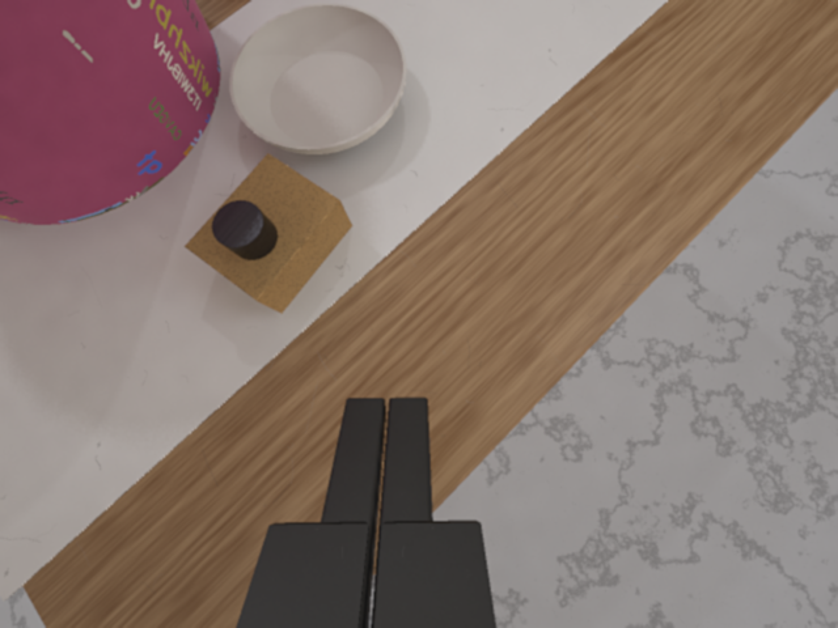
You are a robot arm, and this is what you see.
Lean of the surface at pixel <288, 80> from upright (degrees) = 90
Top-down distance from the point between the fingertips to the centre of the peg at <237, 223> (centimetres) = 10.3
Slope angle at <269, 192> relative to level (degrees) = 0
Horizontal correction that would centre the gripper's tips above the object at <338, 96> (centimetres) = 18.7
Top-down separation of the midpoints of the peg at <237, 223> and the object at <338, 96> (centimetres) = 10.7
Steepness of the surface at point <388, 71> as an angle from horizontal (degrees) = 39
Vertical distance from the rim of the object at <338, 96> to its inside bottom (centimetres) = 1.7
